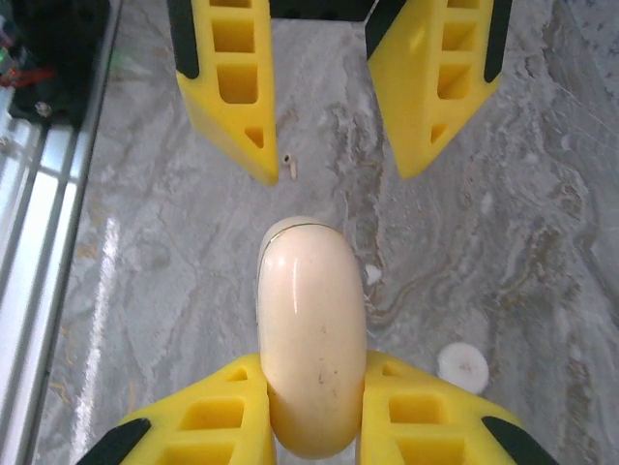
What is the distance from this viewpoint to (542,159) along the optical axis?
19.74 inches

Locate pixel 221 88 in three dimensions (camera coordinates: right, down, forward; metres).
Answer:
(-0.025, -0.039, 0.102)

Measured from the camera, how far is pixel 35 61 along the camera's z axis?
407 mm

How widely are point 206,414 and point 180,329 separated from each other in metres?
0.295

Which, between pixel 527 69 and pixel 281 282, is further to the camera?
pixel 527 69

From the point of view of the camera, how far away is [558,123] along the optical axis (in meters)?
0.534

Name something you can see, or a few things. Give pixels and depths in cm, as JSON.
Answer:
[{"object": "single worktop", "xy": [541, 195], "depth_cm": 47.7}]

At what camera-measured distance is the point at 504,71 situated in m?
0.558

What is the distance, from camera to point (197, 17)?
92mm

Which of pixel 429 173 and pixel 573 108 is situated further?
pixel 573 108

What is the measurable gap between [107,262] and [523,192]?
0.482 metres

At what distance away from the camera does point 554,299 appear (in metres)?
0.421

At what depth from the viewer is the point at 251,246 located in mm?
386

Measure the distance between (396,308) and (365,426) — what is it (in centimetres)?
33.7

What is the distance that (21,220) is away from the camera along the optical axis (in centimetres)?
35.9

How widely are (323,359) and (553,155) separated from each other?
1.827 ft

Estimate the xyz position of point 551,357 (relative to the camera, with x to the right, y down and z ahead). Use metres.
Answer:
(0.252, 0.132, 0.392)

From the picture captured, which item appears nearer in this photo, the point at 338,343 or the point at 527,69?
the point at 338,343
